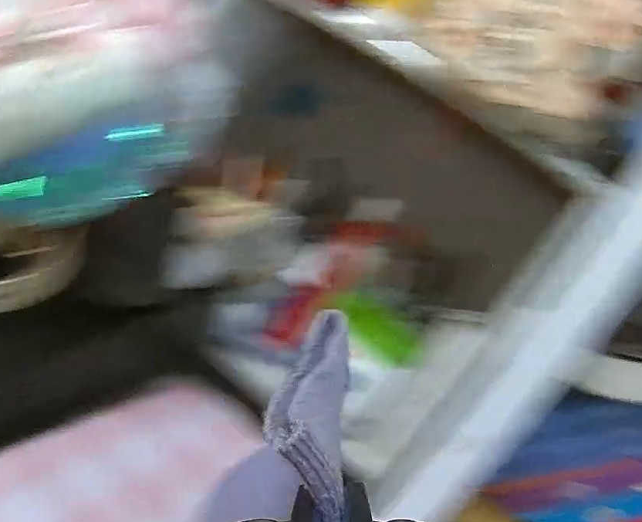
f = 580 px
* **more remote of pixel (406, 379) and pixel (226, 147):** Pixel (226, 147).
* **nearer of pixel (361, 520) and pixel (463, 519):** Pixel (361, 520).
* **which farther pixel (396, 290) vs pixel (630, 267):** Pixel (396, 290).
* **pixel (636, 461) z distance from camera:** 0.42 m.
